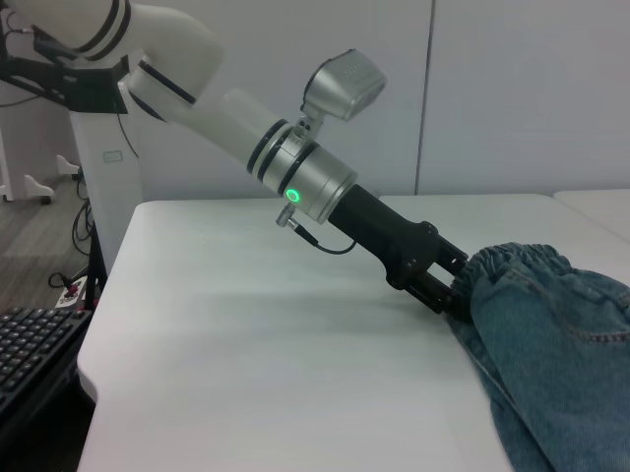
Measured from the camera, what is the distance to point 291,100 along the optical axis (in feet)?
2.653

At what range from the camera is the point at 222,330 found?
50.1 cm

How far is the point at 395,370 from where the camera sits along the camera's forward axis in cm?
44.7

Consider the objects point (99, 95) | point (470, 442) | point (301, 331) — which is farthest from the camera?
point (99, 95)

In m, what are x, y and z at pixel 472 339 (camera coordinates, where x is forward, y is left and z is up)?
(0.490, -0.124, -0.084)

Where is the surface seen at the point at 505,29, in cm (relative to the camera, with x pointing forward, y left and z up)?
(79.5, -24.3, 27.6)

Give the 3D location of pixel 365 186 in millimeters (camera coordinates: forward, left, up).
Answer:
(875, -65, 75)

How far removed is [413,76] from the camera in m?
0.810

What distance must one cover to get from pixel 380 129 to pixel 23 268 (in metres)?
1.702

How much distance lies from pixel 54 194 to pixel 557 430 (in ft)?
9.522

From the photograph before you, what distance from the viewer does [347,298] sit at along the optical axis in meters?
0.557

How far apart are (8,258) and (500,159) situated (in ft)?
6.267

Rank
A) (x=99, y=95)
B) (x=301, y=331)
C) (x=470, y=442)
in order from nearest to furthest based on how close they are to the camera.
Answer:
(x=470, y=442) < (x=301, y=331) < (x=99, y=95)

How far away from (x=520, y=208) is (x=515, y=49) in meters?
0.215

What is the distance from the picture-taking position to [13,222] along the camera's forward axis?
2513 mm

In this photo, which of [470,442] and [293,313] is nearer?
[470,442]

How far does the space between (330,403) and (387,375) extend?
0.178 feet

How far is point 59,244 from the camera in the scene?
2305 mm

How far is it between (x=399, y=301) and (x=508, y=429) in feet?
0.603

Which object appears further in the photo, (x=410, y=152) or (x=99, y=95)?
(x=99, y=95)

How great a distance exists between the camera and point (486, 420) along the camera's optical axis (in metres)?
0.393

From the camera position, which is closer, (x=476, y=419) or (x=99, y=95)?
(x=476, y=419)

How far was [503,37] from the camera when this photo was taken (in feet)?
2.627
